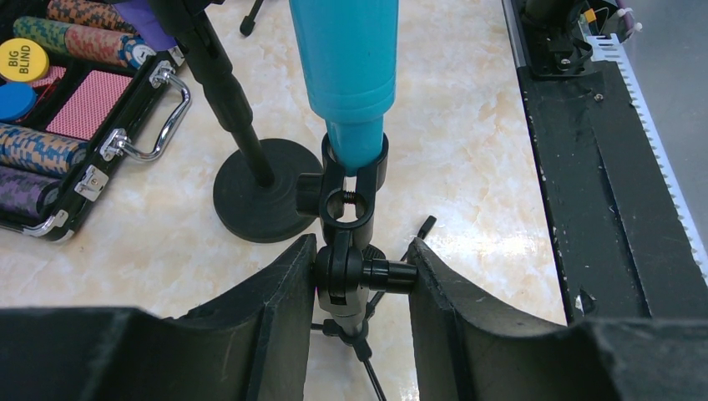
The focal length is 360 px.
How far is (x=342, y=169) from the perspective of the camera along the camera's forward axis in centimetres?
14.1

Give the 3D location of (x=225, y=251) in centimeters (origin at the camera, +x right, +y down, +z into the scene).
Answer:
(-12.4, 4.7, 33.3)

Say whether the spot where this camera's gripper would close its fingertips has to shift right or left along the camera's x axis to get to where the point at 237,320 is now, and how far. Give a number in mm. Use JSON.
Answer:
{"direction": "left", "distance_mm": 23}

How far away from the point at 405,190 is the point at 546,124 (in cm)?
17.3

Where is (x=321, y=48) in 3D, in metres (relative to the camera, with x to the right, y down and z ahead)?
(-0.011, -0.045, 0.106)

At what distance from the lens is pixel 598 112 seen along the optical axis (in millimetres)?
386

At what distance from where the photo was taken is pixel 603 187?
349 millimetres

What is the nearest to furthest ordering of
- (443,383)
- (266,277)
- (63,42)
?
(443,383)
(266,277)
(63,42)

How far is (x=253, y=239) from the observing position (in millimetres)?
330

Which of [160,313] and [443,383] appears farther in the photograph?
[160,313]

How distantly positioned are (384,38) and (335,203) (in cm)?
6.2

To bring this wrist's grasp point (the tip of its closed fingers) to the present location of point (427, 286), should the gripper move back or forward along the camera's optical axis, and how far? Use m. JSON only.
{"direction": "back", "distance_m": 0.052}

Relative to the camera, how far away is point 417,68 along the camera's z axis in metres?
0.427

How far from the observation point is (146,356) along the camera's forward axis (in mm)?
36

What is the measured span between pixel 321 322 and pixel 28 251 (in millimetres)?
287

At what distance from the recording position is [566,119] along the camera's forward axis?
15.19 inches

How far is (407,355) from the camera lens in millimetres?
291

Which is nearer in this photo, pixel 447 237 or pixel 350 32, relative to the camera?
pixel 350 32

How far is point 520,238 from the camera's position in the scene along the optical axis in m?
0.332

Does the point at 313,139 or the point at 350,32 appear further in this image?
the point at 313,139

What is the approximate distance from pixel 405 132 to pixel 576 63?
0.216 meters

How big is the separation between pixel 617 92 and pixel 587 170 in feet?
0.375

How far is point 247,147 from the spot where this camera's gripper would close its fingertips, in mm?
172

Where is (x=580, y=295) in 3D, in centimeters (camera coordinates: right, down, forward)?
(18.9, 8.1, 30.6)

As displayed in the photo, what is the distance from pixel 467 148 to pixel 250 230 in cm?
23.2

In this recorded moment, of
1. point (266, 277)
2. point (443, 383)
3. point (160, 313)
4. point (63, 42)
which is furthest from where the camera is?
point (63, 42)

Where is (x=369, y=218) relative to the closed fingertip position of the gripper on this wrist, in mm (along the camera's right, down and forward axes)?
(4, -13, -14)
